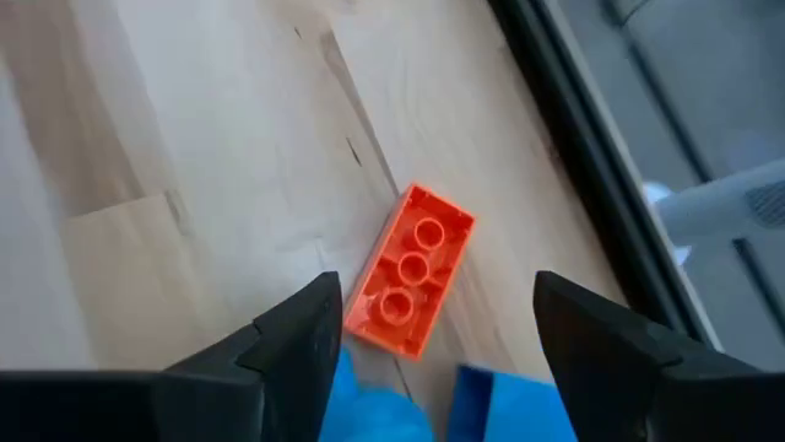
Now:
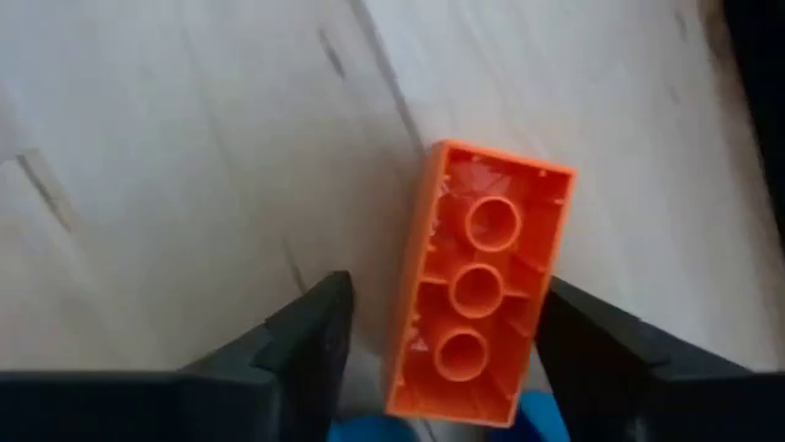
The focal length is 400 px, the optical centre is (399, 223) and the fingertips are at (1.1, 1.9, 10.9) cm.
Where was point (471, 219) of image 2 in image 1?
[418, 227]
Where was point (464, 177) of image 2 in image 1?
[419, 205]
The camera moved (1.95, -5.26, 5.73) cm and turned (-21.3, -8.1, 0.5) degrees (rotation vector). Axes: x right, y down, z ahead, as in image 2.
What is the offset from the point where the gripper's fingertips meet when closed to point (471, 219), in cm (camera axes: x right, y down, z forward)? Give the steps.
Same point in image 1: (418, 227)
Lens distortion: small
With the camera's turn undone = (418, 227) rotated by (21.3, 8.1, -0.5) degrees = (479, 70)
Shift in y = 70 - 219 = -149 px
Pixels from centre = 70 - 223 = -153 px
Depth = (focal length × move down - pixels from centre × move ahead) / shift = (400 × (-5.26) - (-153) × 5.73) / (-149) = (-2104 - (-876.69)) / (-149) = -1227.31 / (-149) = 8.2 cm
Right of the camera = (x - centre x) × depth / focal length = (471 - 399) × 8.2 / 400 = 1.5 cm
Down from the camera = (y - centre y) × depth / focal length = (219 - 223) × 8.2 / 400 = -0.1 cm
Offset = (right, down, depth) - fingertips = (1.5, -0.1, 8.2) - (1.1, 1.9, 10.9) = (0.4, -2.0, -2.7) cm
Between the fingers? no
